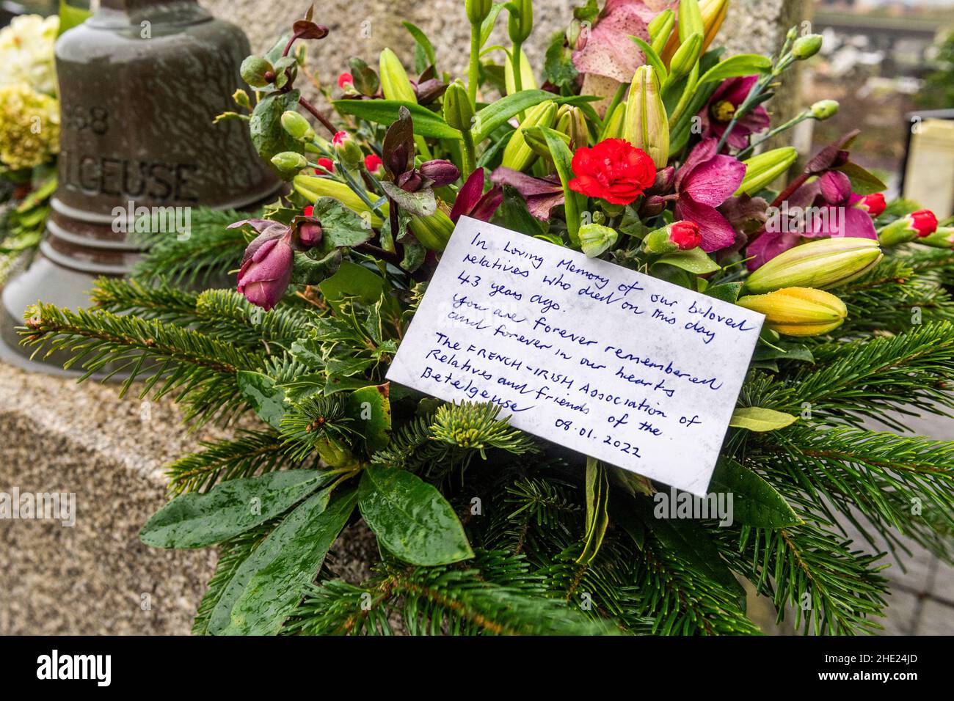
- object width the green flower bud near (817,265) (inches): 1.1
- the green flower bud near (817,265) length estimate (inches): 3.2
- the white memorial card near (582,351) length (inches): 7.2
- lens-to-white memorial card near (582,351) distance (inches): 22.4
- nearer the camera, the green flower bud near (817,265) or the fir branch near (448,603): fir branch
